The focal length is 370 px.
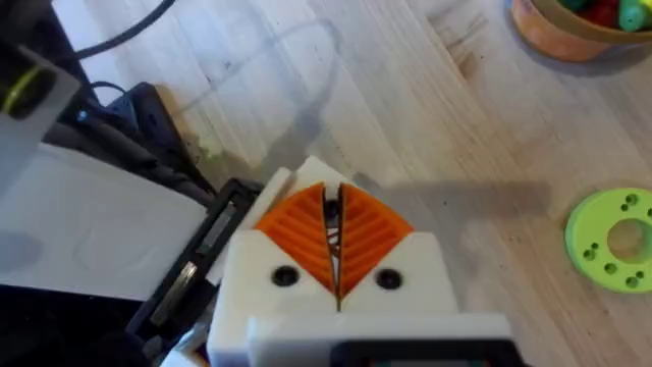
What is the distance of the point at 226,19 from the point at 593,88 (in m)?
0.371

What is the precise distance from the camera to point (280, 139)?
15.53 inches

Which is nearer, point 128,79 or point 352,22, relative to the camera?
point 352,22

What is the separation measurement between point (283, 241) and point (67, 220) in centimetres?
8.6

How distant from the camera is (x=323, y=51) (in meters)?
0.387

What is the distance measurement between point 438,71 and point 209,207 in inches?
10.43

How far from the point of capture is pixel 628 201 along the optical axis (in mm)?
319

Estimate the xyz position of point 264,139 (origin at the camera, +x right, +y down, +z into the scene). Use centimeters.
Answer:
(-7.0, -4.1, 39.8)

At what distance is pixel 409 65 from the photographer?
1.213 ft

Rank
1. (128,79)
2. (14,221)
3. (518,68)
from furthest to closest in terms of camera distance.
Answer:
(128,79)
(518,68)
(14,221)

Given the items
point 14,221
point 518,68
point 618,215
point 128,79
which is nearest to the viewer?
point 14,221

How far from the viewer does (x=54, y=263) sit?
150mm

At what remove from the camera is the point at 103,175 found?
0.155m

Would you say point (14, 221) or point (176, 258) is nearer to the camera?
point (14, 221)

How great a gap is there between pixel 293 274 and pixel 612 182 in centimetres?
32.4

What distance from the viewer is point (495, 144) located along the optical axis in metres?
0.352

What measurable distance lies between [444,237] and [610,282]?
0.138 meters

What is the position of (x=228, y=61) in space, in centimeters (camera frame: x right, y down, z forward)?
(-11.1, -12.7, 40.8)

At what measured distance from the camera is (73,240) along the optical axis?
6.00 inches

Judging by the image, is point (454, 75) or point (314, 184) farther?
point (454, 75)

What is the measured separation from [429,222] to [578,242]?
0.125 meters

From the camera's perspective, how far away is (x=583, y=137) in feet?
1.108

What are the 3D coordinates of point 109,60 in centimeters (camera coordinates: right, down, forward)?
(-26.0, -13.8, 43.8)
